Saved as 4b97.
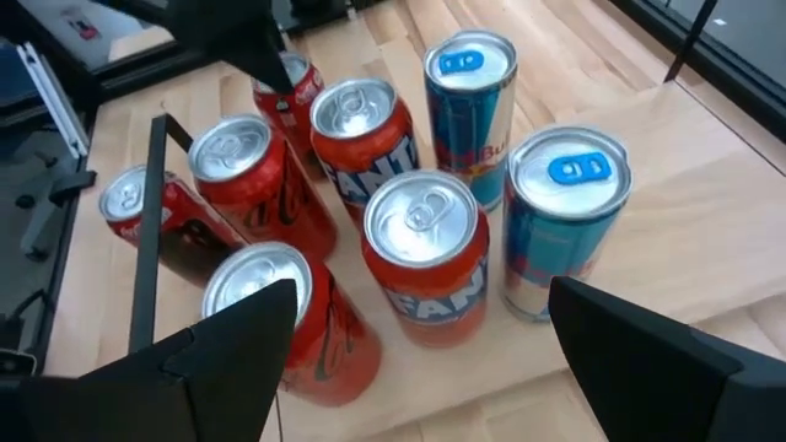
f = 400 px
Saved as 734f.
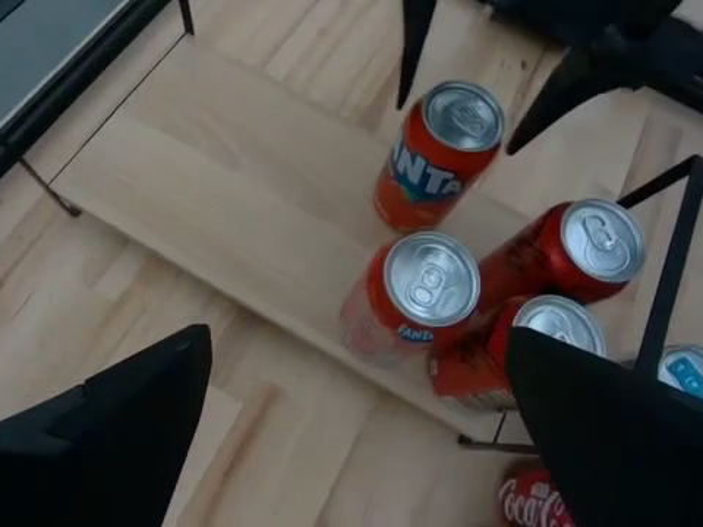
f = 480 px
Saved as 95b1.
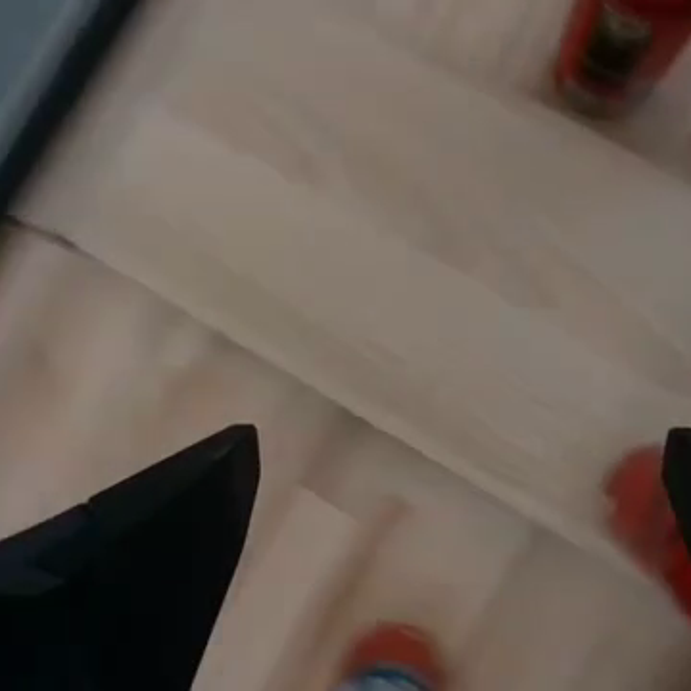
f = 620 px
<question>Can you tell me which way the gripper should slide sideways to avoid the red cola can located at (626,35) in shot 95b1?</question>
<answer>left</answer>
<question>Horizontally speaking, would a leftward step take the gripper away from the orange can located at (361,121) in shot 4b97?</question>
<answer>no</answer>
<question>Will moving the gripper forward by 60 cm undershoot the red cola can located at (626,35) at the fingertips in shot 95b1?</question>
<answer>no</answer>
